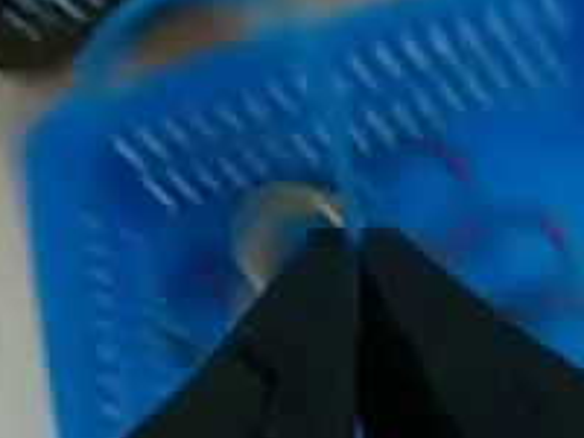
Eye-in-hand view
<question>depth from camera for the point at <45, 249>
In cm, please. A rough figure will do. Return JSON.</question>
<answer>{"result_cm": 22}</answer>
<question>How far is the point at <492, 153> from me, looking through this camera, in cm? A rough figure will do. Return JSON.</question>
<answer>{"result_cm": 26}</answer>
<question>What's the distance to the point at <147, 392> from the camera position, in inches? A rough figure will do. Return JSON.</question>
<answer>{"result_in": 9}</answer>
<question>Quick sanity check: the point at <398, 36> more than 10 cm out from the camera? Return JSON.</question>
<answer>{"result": true}</answer>
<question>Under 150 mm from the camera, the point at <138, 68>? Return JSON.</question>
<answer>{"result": false}</answer>
